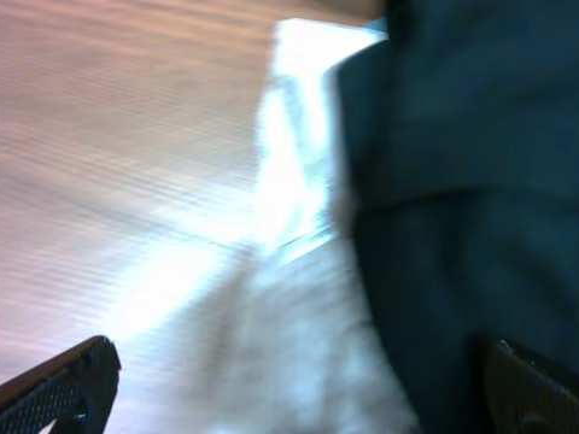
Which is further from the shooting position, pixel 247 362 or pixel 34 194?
pixel 34 194

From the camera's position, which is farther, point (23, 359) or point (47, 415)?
point (23, 359)

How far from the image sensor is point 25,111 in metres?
0.238

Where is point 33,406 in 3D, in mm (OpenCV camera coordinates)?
(-44, 32, 68)

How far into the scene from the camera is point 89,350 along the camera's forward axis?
8.4 cm

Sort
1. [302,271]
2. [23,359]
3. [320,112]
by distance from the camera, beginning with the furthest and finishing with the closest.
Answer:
[23,359] → [302,271] → [320,112]

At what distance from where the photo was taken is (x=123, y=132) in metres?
0.240

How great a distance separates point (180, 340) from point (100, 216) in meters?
0.087

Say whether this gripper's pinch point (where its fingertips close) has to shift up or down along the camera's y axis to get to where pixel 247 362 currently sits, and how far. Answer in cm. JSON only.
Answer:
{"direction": "down", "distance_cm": 4.0}

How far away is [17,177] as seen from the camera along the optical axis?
233 millimetres

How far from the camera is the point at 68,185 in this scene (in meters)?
0.235

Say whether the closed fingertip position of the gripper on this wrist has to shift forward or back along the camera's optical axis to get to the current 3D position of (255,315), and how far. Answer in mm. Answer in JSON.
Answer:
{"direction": "forward", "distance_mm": 114}

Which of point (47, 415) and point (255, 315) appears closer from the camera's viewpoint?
point (47, 415)

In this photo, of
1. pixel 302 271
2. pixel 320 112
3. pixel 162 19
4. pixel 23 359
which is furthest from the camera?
pixel 162 19

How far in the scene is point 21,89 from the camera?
0.784 ft

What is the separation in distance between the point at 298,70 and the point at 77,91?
14.8 centimetres

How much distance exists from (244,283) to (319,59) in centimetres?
13.2

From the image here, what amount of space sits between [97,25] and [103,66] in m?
0.027

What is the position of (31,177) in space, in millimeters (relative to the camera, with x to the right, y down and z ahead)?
(-152, -23, 234)

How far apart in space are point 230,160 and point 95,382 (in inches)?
6.73

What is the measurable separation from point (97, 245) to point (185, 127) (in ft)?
0.287

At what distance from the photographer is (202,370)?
0.228 m

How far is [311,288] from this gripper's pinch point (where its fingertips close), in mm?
97

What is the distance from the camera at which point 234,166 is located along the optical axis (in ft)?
0.792

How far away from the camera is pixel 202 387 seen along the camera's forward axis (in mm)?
227

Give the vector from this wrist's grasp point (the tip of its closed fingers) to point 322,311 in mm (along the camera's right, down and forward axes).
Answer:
(14, 11, 93)

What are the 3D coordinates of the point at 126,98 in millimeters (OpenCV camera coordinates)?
(-100, -73, 242)
